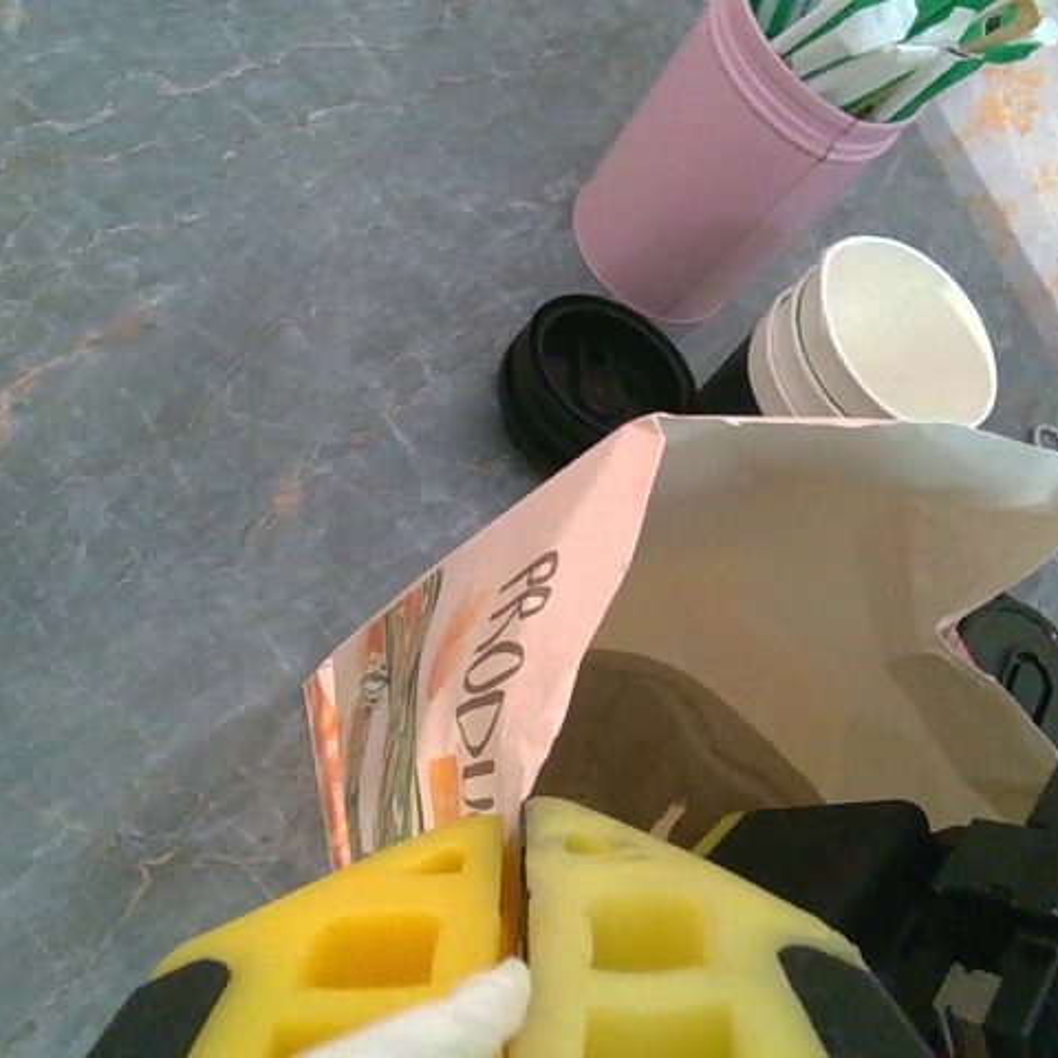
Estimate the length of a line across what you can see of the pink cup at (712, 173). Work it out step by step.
True span ~ 9.9 cm
Edge pixels: (634, 113), (794, 237)
Span in the image = sqrt((794 - 634)**2 + (237 - 113)**2) = 202 px
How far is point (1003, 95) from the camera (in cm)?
66.2
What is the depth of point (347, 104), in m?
0.45
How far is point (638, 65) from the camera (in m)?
0.55
